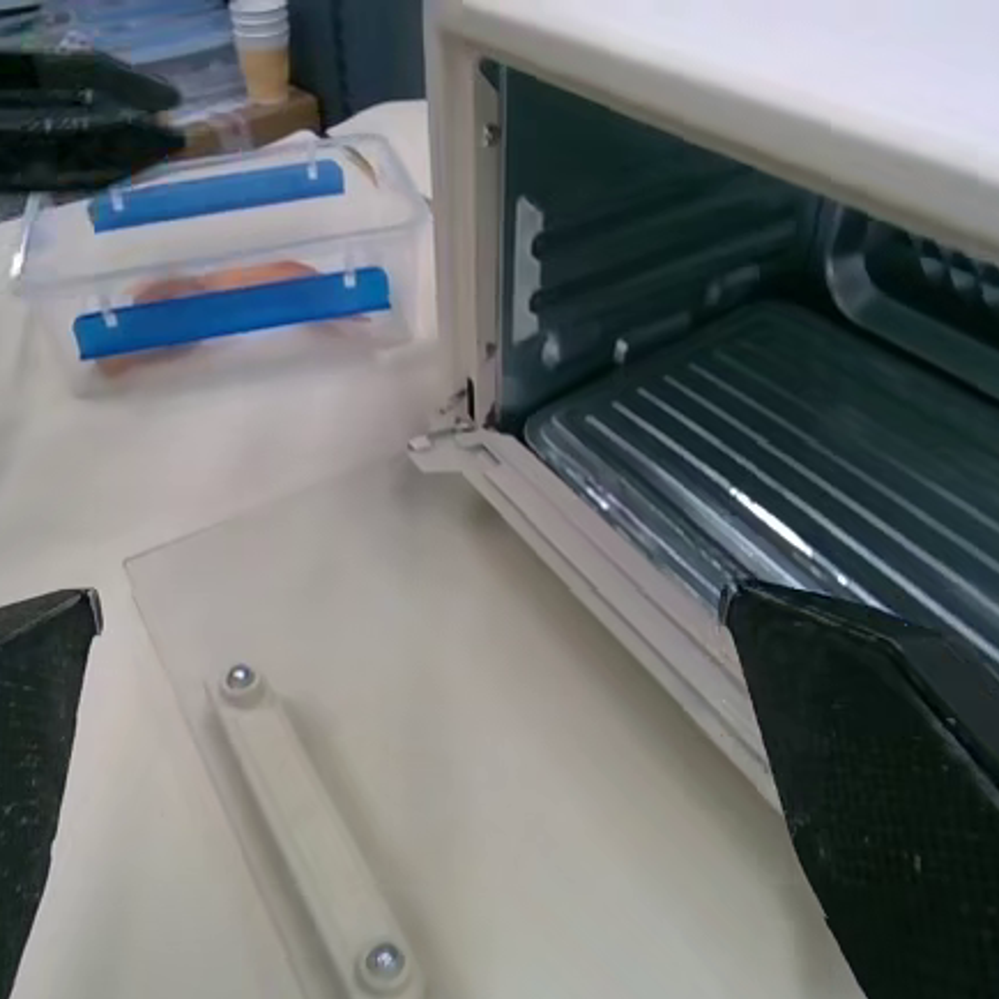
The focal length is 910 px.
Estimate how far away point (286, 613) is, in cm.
34.7
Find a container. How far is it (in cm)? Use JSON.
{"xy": [146, 288], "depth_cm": 41.3}
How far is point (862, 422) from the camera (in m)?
0.33
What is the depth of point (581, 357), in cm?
35.3
